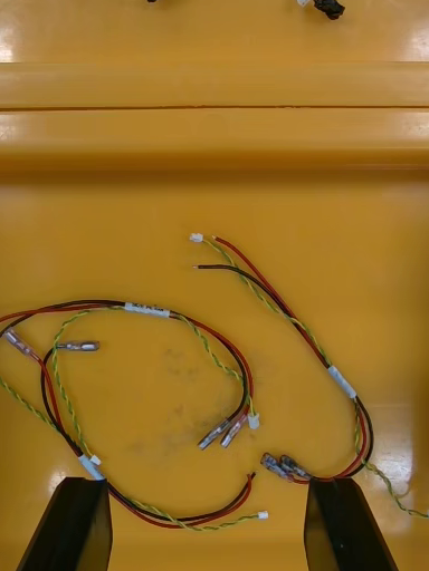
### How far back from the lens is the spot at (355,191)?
Close to 22.5 cm.

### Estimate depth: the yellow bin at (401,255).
That's 23.4 cm.

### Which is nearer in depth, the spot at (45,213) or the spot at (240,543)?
Going with the spot at (45,213).

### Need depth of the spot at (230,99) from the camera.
About 15.5 cm from the camera.

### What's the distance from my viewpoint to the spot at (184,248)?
Roughly 23.0 cm from the viewpoint.

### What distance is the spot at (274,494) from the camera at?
26.6 cm or so.

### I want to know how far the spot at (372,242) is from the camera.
About 23.2 cm from the camera.

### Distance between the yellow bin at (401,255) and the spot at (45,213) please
Close to 18.7 cm.

